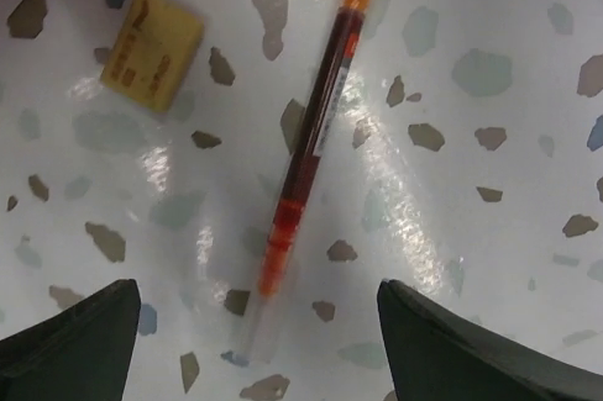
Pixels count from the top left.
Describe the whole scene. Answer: Two dark gripper fingers reach in from the bottom over a shiny, pale speckled surface. A slim red pen with a clear end lies between them, and a small yellow block with printed markings sits near the upper left. Light reflects off the surface in several places.
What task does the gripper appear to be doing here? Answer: Reaching to pick up a pen
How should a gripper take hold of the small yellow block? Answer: Close the jaws gently on two opposite sides so it stays level and isn't squashed.
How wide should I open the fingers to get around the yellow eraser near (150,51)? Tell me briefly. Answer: I'd put it at 2.4 centimeters.
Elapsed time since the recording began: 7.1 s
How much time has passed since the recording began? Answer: 7.1 seconds have passed since the recording began.
